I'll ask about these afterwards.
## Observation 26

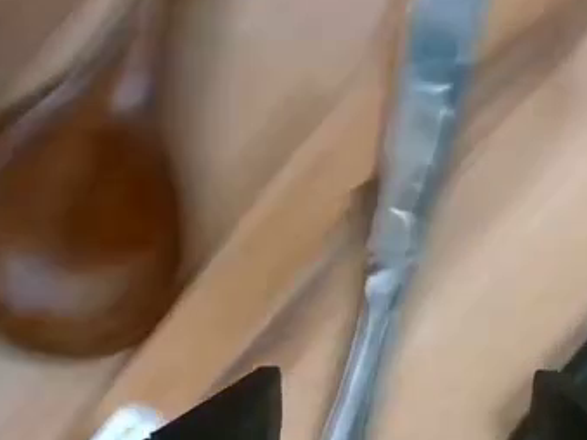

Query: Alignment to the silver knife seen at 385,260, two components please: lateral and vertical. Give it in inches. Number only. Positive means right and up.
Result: (0.0, 0.3)
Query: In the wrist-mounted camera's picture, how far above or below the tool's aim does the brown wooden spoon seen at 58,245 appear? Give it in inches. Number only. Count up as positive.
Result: 0.8
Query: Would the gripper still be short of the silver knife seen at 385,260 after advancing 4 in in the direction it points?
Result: no
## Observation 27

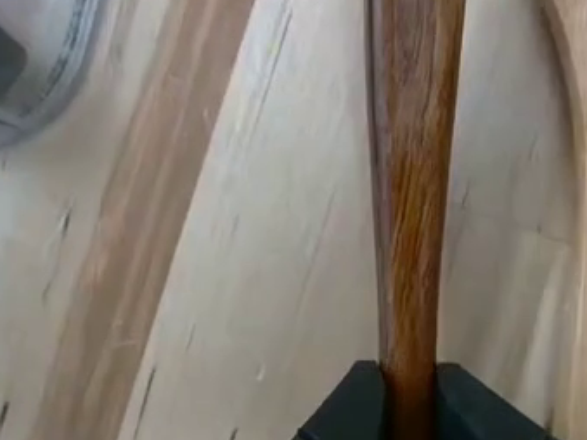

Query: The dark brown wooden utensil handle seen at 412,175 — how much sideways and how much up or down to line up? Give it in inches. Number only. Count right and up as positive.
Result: (0.0, 1.7)
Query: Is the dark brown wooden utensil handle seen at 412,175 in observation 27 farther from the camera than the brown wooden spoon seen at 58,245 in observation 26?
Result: no
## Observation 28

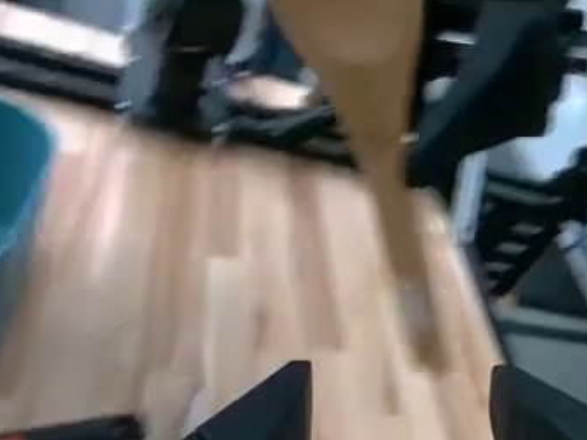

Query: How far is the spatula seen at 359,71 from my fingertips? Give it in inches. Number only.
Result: 4.5
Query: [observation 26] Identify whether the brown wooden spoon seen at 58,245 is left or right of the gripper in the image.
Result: left
